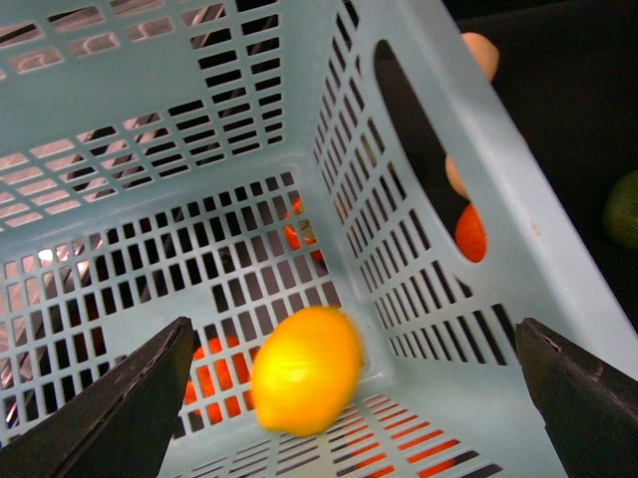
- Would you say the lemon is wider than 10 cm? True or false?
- False
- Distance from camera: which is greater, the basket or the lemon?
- The basket
